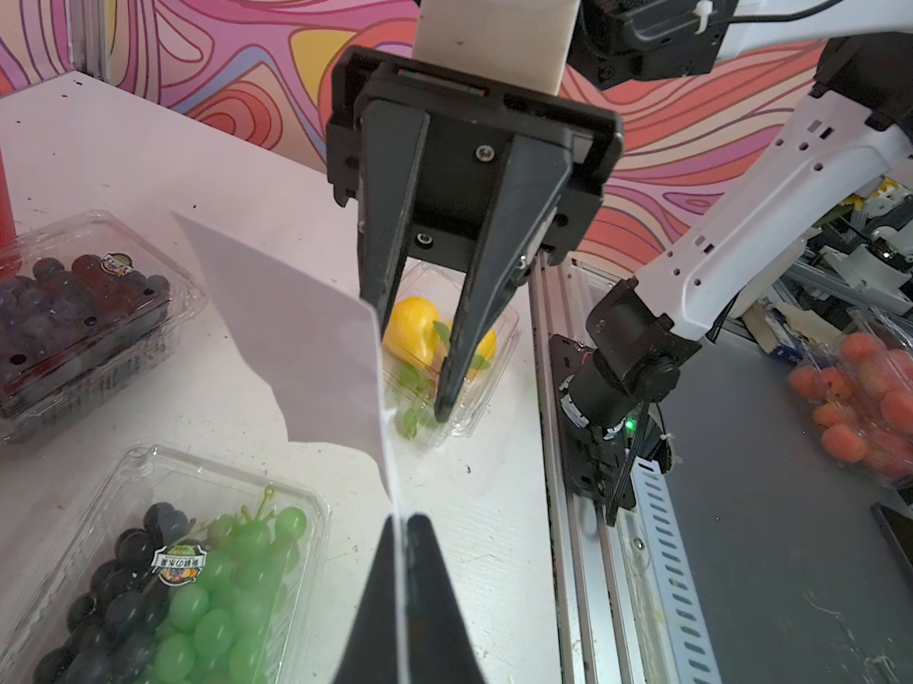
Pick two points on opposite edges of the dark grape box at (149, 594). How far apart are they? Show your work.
Actual size ≈ 15.2 cm
Edge pixels: (49, 574), (306, 625)
Size in the image = √((306 − 49)² + (625 − 574)²) = 262 px
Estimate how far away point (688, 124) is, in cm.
64.3
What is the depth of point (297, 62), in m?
0.689
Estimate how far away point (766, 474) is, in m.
0.545
